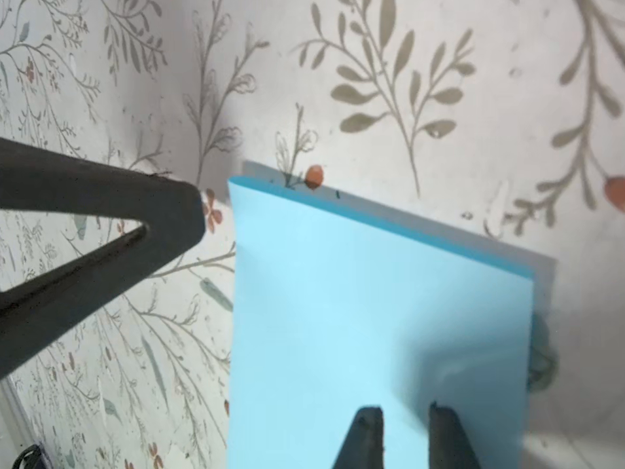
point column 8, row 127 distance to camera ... 382 millimetres
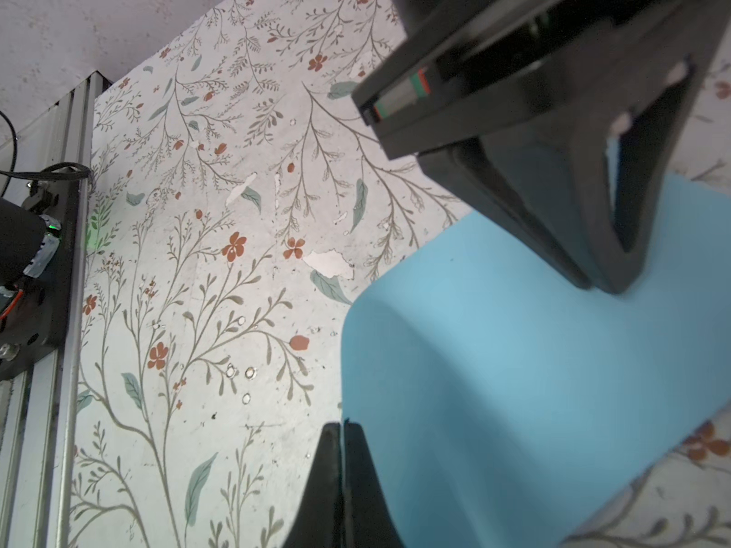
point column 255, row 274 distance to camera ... 182 millimetres
